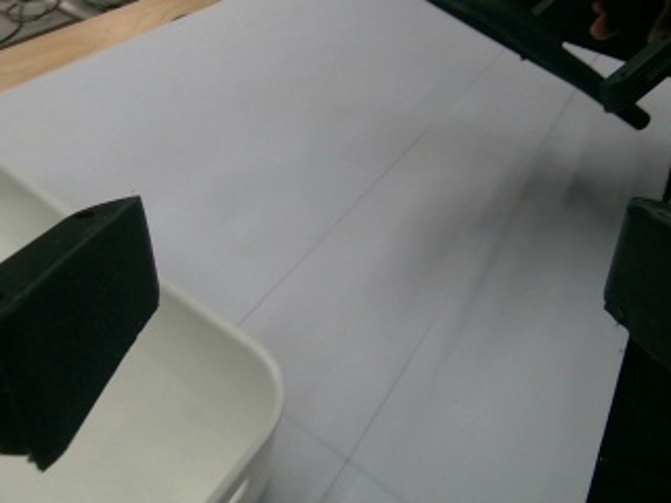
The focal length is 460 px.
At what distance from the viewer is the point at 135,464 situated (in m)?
0.21

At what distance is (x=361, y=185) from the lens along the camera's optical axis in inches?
13.83

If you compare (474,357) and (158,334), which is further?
(474,357)

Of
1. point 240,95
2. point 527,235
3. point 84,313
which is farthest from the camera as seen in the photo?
point 240,95

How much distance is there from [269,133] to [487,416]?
0.892 feet

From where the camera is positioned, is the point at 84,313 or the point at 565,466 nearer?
the point at 84,313

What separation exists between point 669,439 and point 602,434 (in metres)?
0.04

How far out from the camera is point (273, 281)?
285 mm

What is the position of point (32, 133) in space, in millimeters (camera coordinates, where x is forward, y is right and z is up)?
(355, -234, 92)

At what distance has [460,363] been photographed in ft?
0.86

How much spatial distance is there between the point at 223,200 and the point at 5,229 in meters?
0.13

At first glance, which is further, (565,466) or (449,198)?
(449,198)

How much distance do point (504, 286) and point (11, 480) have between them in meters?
0.28

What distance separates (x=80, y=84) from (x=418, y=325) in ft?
1.17

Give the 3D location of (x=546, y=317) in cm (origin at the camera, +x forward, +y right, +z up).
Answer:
(28.8, 13.6, -4.3)

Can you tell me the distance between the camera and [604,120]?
17.84 inches

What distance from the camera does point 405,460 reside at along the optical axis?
22.3cm

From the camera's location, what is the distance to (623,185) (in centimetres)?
38.7

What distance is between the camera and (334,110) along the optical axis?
412mm

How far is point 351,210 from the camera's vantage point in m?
0.33

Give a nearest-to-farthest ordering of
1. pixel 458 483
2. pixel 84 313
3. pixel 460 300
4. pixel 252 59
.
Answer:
pixel 84 313 < pixel 458 483 < pixel 460 300 < pixel 252 59

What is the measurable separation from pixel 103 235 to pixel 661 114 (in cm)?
58.0

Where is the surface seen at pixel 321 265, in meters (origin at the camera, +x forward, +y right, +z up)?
(0.298, -0.009, -0.009)
